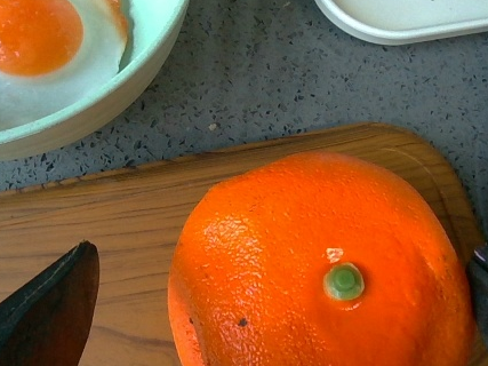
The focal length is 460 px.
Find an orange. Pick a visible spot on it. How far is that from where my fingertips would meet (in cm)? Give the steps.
Where the fingertips would meet: pixel (278, 259), depth: about 10.2 cm
Orange: pixel (321, 311), depth: about 8.5 cm
Ahead = object depth - fingertip depth = 8.5 - 10.2 = -1.7 cm
Right of the fingertips: about 0.7 cm
Down from the fingertips: about 0.6 cm
Straight-line distance = sqrt(ahead^2 + right^2 + down^2) = sqrt((-1.7)^2 + 0.7^2 + 0.6^2) = 1.9 cm
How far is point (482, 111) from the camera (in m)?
0.182
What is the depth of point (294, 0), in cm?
19.5
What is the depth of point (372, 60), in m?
0.187
